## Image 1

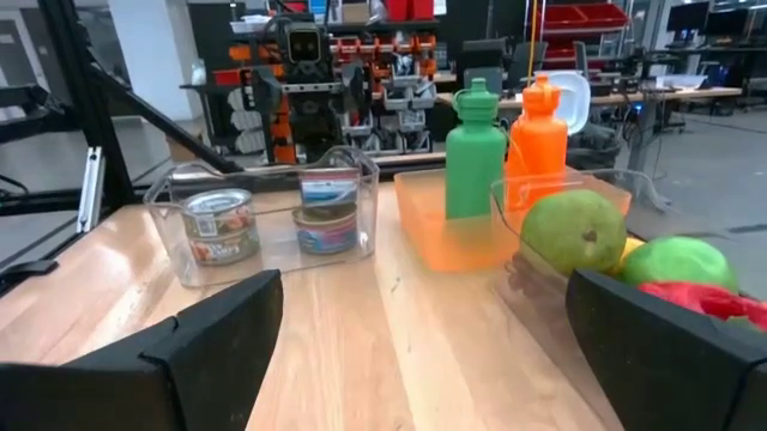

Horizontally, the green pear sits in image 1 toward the right.
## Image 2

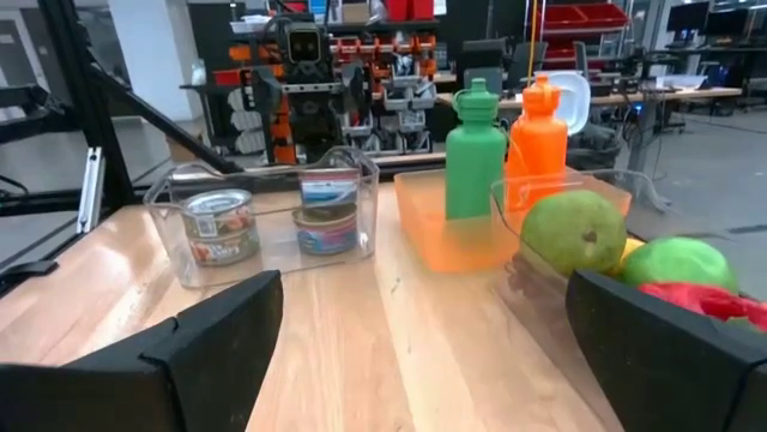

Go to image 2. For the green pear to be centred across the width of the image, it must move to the left.
